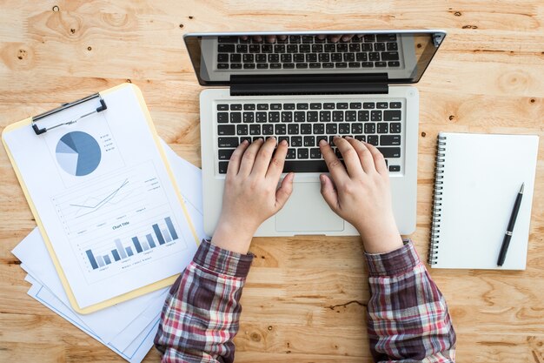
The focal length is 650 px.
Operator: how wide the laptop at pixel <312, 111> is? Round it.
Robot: About 32 cm across.
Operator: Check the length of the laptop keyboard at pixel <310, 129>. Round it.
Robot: Best guess, 28 cm.
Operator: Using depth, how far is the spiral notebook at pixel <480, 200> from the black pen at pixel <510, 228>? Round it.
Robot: It comes to 6 cm.
